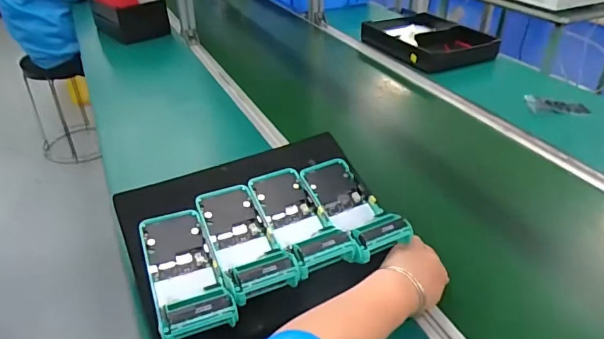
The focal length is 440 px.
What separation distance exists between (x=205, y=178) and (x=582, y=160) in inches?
27.08

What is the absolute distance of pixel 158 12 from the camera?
1373 millimetres

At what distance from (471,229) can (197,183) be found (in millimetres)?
452

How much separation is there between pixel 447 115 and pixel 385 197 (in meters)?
0.298

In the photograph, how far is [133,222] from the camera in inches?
22.02

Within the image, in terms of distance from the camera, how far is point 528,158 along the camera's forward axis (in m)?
0.811

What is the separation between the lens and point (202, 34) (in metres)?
1.940

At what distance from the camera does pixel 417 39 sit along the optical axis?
1.206 meters

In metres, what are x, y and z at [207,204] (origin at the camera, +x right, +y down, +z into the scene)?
(-0.124, 0.045, 0.575)

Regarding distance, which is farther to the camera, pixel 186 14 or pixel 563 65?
pixel 563 65

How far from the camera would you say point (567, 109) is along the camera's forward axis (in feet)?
3.057

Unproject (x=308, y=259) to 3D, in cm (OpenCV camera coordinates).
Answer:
(0.7, 10.1, 49.9)

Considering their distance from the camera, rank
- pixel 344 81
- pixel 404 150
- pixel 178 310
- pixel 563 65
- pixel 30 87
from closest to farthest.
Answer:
pixel 178 310
pixel 404 150
pixel 344 81
pixel 563 65
pixel 30 87

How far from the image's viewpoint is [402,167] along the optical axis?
853mm

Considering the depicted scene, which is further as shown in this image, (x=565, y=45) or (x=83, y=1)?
(x=565, y=45)

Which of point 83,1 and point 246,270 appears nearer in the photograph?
point 246,270

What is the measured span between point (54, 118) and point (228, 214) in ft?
7.565

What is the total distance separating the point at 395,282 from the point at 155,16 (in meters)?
1.214

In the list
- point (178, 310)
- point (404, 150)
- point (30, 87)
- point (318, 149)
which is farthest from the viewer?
point (30, 87)

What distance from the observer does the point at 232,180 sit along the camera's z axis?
25.40 inches

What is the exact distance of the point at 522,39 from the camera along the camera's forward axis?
7.829ft

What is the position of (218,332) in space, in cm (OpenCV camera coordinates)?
(-9.3, 18.1, 49.2)

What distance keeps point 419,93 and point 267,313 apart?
0.728 m
